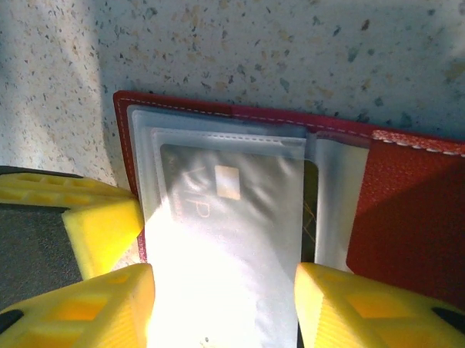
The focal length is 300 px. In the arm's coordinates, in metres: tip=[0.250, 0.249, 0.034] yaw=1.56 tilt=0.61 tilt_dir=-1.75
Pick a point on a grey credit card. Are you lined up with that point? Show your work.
Grey credit card: pixel (230, 202)
Spot straight below the gripper: (260, 241)
Error right in the image ≈ -0.012 m
Error up in the image ≈ 0.014 m
Image right, in the arm's axes = (cos(yaw), sin(yaw)) = (cos(1.56), sin(1.56)) = (0.011, 1.000)
Image up, in the arm's axes = (-sin(yaw), cos(yaw)) = (-1.000, 0.011)
Move = error right × image right + error up × image up = -0.012 × (0.011, 1.000) + 0.014 × (-1.000, 0.011) = (-0.014, -0.012) m
Goal = tip + move = (0.250, 0.249) + (-0.014, -0.012) = (0.236, 0.237) m
Length of the move = √((-0.014)² + (-0.012)²) = 0.018 m
Lined up (within 0.02 m)? 0.018 < 0.02, so yes
